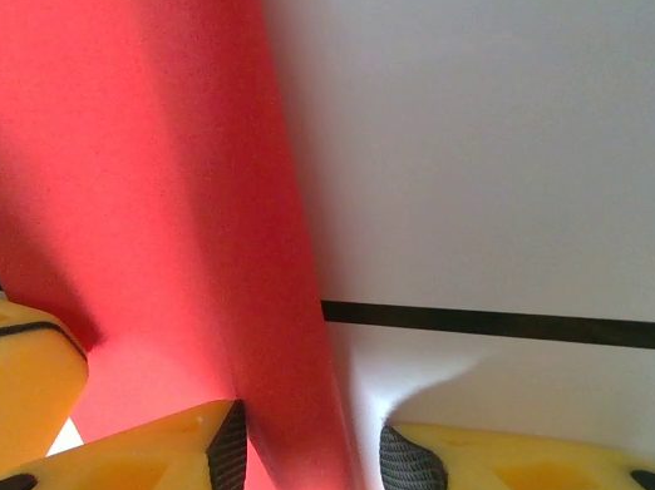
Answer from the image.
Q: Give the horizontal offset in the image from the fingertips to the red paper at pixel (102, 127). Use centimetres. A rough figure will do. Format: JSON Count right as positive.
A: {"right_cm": -3}
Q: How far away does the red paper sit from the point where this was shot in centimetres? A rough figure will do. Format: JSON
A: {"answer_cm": 7}
